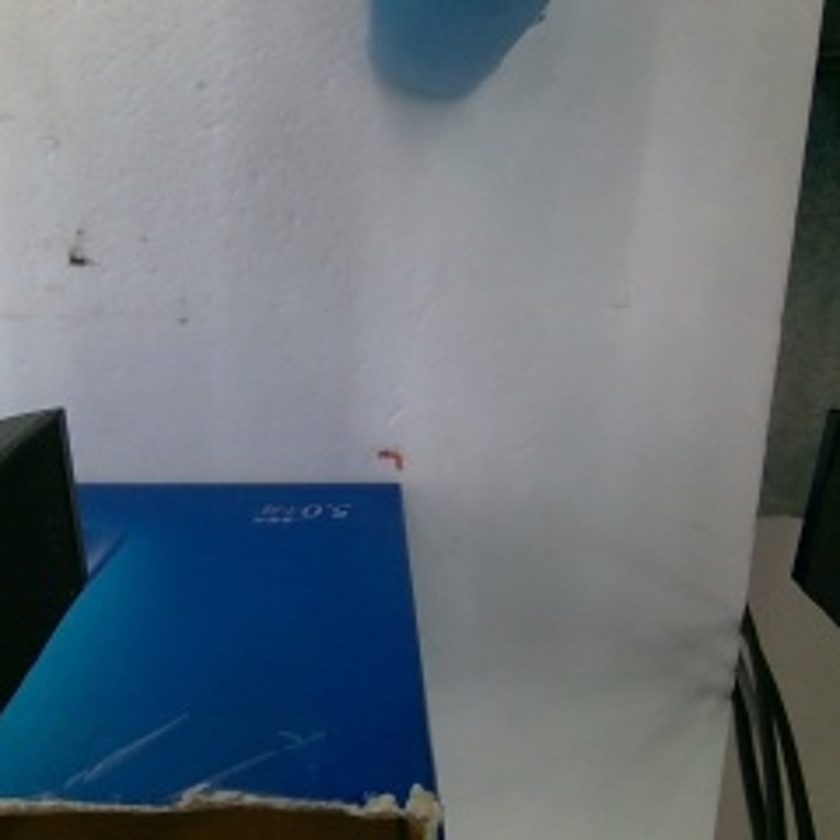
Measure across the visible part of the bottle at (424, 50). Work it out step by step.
Actual span ≈ 4.7 cm
Edge pixels: (369, 50), (509, 50)
Span in the image = 509 - 369 = 140 px
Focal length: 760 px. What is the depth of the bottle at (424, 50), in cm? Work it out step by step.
Distance from the camera = focal length * actual span / span in the image = 760 * 4.7 / 140 = 25.5 cm
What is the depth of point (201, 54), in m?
0.252
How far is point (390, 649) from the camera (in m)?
0.187
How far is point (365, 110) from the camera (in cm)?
25.8
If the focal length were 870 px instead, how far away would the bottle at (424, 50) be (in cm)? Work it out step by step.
Distance from the camera = focal length * actual span / span in the image = 870 * 4.7 / 140 = 29.2 cm
